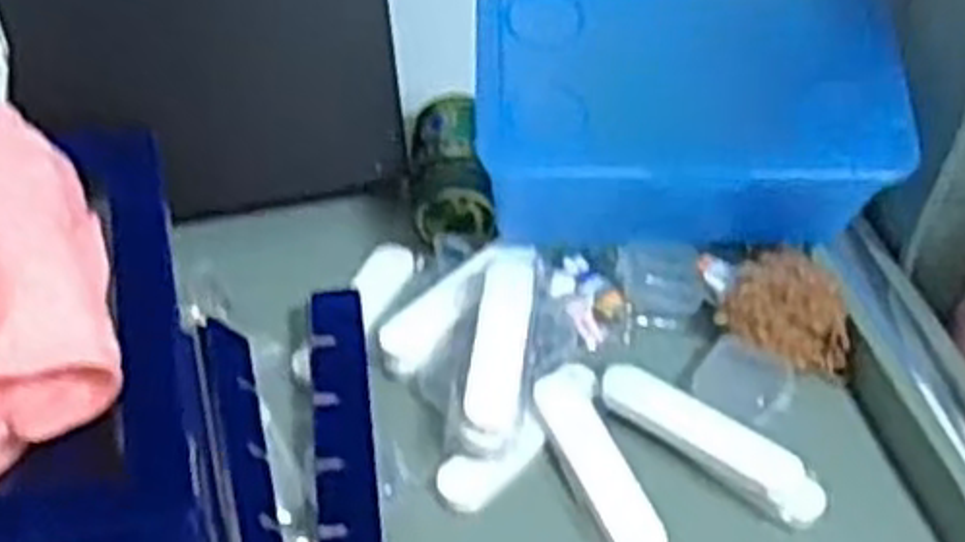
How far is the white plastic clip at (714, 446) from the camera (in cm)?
50.3
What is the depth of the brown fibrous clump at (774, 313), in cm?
53.9
